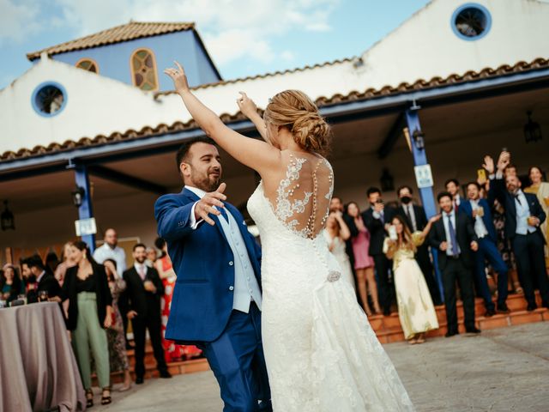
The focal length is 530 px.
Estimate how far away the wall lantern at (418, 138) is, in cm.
866.4
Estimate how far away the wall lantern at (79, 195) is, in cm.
897.7
